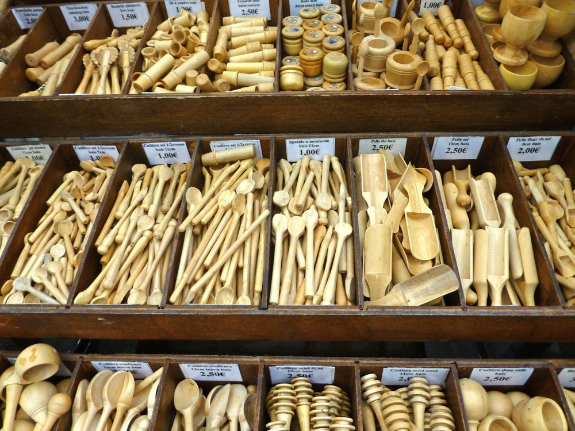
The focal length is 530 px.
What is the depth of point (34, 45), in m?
0.948
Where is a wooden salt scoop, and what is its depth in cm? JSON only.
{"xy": [421, 288], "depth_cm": 62.9}
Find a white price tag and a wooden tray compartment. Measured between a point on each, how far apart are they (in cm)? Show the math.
White price tag: pixel (411, 372), depth ≈ 62.1 cm
Wooden tray compartment: pixel (348, 170), depth ≈ 76.4 cm
Offset in the image plane ≈ 25.4 cm
Depth offset = 76.4 − 62.1 = 14.3 cm
Straight-line distance = √(offset in the image plane² + depth offset²) = √(25.4² + 14.3²) = 29.1 cm
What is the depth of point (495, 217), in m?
0.706
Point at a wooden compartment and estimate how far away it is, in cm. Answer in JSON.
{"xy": [521, 212], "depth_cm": 70.3}
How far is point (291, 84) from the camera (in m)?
0.810
